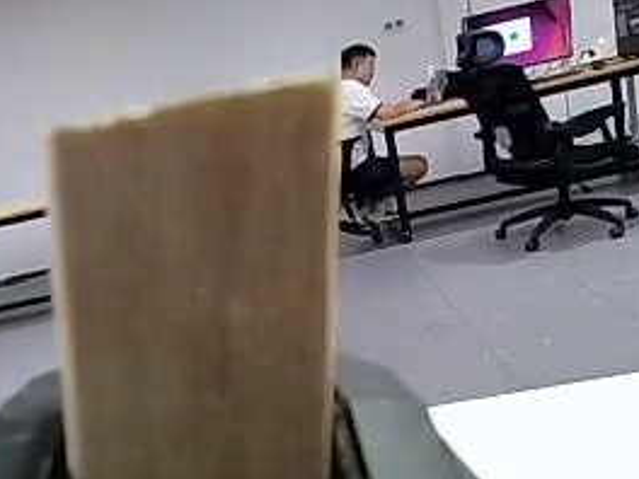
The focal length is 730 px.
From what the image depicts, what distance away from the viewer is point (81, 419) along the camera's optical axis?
65 mm

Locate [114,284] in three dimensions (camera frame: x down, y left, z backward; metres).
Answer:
(0.004, 0.018, -0.064)

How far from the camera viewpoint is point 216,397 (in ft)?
0.216

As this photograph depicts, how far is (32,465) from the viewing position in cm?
6.6

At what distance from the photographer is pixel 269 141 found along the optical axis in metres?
0.064

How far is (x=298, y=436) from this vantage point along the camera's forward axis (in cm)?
6.7

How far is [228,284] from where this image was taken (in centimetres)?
6.5

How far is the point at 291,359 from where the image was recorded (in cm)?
6.6

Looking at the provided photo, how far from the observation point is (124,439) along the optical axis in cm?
6.6

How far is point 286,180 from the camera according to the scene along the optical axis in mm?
64
